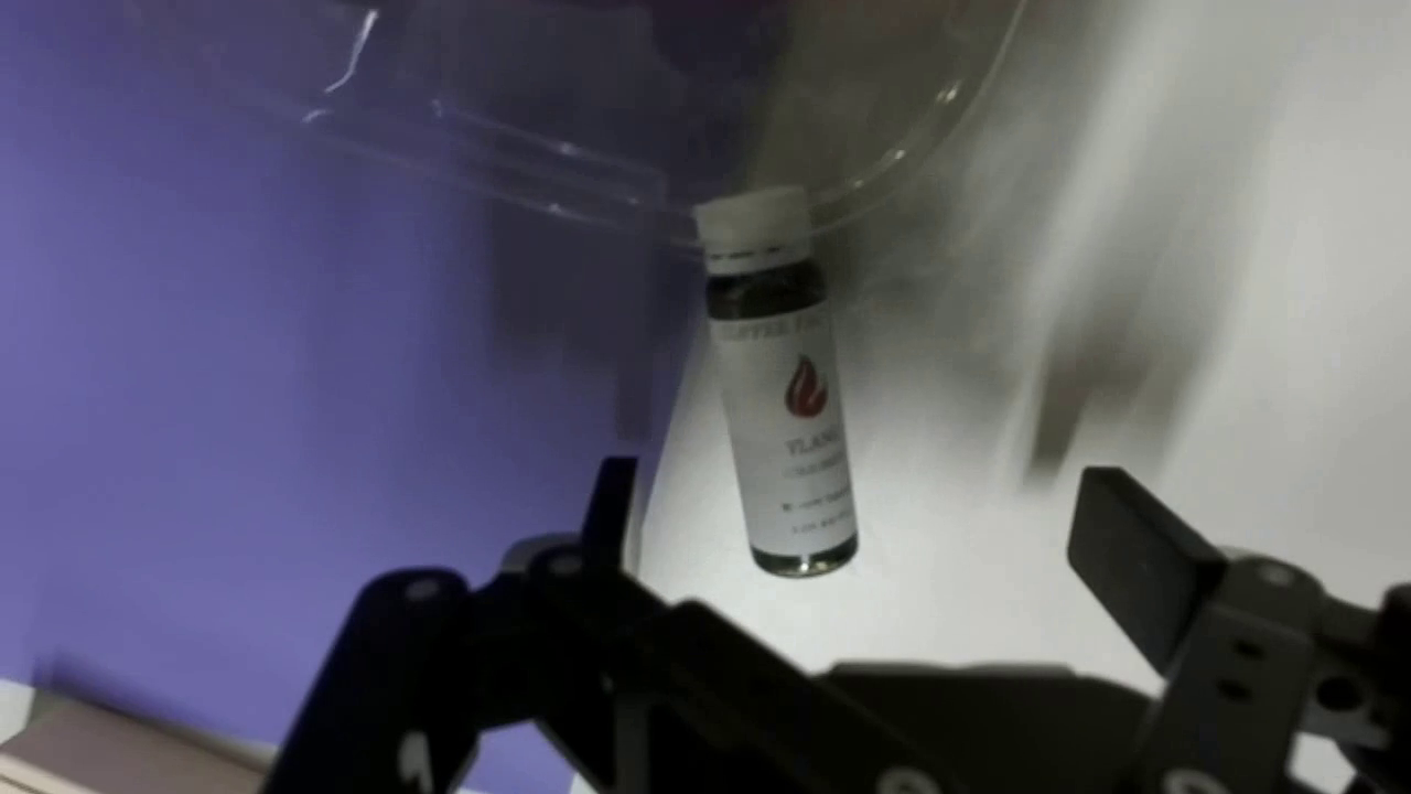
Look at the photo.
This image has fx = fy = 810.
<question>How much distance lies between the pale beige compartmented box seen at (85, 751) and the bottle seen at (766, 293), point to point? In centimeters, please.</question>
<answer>20.0 cm</answer>
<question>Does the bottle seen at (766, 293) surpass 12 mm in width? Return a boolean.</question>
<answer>True</answer>
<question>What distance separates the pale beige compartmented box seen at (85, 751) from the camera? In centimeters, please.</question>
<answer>19.8 cm</answer>
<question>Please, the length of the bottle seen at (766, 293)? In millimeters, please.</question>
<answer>78 mm</answer>
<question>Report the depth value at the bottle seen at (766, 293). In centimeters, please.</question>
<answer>15.3 cm</answer>
